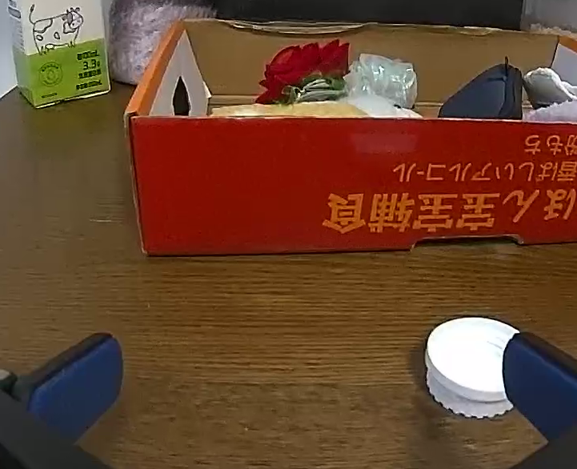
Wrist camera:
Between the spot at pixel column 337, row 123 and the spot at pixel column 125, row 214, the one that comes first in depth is the spot at pixel column 337, row 123.
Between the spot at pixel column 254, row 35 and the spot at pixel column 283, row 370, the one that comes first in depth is the spot at pixel column 283, row 370.
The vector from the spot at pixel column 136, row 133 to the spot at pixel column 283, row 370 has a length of 114 mm.
